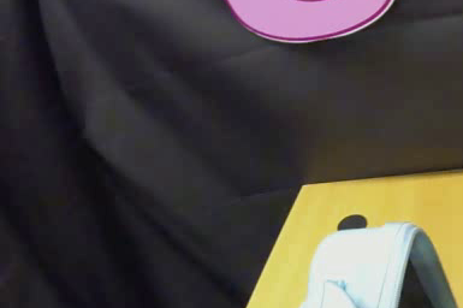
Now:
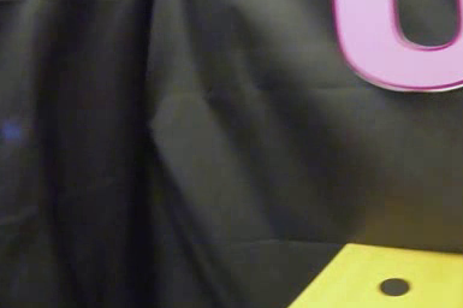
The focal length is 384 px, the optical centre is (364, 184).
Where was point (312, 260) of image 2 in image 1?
[275, 208]
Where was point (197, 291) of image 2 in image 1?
[187, 265]
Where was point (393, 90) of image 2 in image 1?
[298, 43]
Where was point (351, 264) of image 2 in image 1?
[310, 207]
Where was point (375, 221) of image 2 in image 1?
[321, 161]
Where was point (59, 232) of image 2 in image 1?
[50, 267]
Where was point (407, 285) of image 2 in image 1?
[363, 220]
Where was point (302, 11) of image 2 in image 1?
out of view
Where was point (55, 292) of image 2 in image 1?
out of view
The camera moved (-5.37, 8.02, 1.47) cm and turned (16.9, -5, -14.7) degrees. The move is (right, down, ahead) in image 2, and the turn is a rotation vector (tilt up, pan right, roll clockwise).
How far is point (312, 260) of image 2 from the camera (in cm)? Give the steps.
Match in image 1: (275, 208)
Lens distortion: too large to triangulate
Estimated depth ≈ 75.0 cm
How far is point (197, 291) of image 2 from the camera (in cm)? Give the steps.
Match in image 1: (187, 265)
Lens distortion: too large to triangulate
Estimated depth ≈ 76.1 cm
